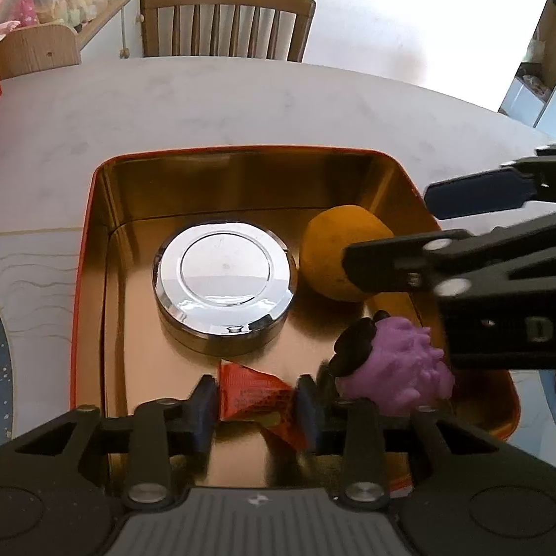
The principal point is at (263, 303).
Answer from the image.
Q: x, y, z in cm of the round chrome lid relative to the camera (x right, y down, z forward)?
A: [-1.6, -0.8, 18.5]
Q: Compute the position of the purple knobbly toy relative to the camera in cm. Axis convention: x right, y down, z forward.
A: [5.4, 2.7, 14.7]
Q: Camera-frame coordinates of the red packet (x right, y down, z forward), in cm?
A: [-0.2, 4.0, 14.6]
